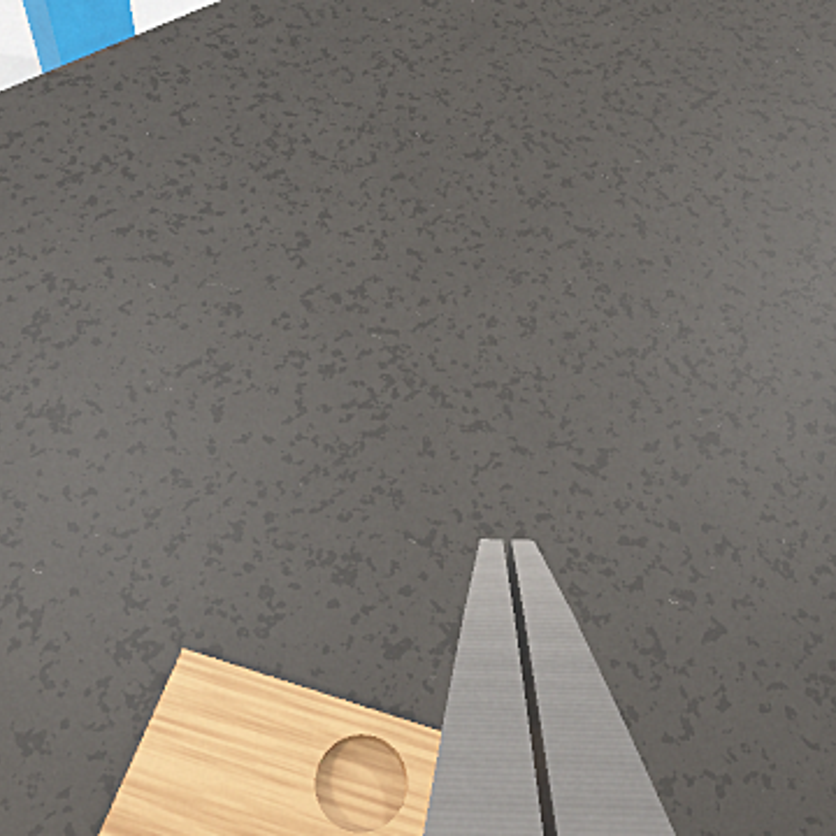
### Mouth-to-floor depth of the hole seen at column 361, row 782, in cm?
0.8 cm.

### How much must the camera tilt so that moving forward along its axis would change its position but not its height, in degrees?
56 deg.

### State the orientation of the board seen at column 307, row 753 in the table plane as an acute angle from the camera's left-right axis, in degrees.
16 deg.

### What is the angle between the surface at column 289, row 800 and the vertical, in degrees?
90 deg.

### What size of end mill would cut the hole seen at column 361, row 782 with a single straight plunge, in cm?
3.6 cm.

